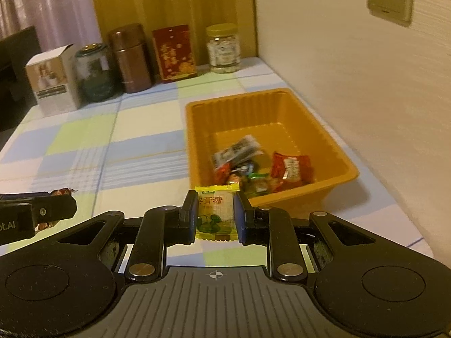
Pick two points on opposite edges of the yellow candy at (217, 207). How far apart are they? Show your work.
True size ≈ 3.1 cm
Opposite edges: (217, 185), (218, 241)
Size in the image = √((218 − 217)² + (241 − 185)²) = 56 px
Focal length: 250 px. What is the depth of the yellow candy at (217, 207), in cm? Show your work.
Distance from the camera = focal length × true size ÷ size in the image = 250 × 3.1 ÷ 56 = 13.8 cm
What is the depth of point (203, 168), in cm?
36.3
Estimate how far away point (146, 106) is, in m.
0.652
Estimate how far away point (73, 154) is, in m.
0.515
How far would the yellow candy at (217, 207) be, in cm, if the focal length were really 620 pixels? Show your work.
Distance from the camera = focal length × true size ÷ size in the image = 620 × 3.1 ÷ 56 = 34.3 cm
